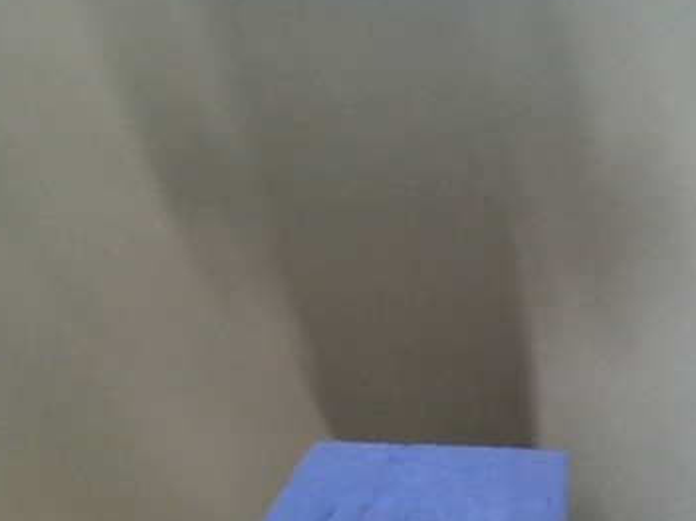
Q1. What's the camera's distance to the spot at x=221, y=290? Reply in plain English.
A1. Looking through the camera, the spot at x=221, y=290 is about 9.8in away.

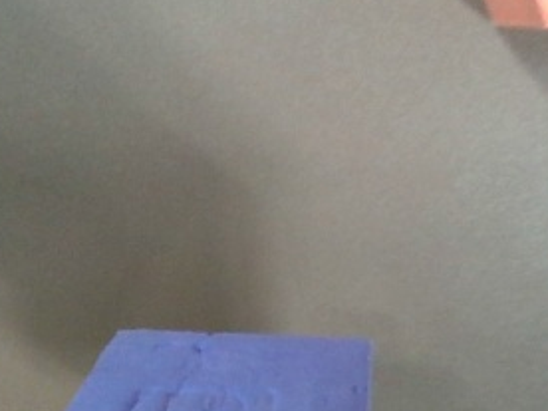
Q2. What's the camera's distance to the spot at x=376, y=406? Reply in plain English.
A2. Looking through the camera, the spot at x=376, y=406 is about 9.4in away.

